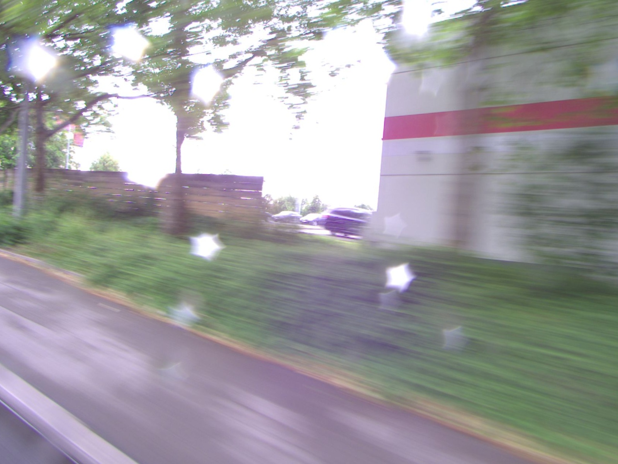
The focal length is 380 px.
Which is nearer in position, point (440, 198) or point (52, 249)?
point (52, 249)

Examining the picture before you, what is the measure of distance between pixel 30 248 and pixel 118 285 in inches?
183

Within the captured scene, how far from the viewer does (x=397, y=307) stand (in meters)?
4.07

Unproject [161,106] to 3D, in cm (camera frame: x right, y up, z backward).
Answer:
(-138, 114, -367)

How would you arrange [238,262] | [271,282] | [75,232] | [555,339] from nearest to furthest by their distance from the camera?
[555,339]
[271,282]
[238,262]
[75,232]

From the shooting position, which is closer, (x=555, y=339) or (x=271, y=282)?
(x=555, y=339)

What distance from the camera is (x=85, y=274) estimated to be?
686 cm

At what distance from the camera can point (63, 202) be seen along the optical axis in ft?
56.3

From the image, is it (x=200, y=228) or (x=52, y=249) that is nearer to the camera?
(x=52, y=249)

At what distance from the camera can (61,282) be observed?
6960 mm

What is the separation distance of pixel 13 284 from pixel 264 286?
4.46 m

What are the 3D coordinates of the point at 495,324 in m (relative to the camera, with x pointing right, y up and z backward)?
(1.79, -0.85, -3.56)

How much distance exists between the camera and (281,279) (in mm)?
4995

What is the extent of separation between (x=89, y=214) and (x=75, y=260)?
6581mm

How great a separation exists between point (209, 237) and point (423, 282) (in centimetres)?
817

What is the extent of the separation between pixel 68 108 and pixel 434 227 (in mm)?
16689

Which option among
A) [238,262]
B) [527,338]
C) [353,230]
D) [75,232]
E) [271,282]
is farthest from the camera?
[353,230]

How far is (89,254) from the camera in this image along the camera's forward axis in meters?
7.80

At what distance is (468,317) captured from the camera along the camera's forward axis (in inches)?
150

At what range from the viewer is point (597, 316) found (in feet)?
12.4

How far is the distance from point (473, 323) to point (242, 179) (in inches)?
404

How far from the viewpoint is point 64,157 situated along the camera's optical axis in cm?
6168

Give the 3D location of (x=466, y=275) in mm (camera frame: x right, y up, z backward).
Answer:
(2082, -547, -4944)
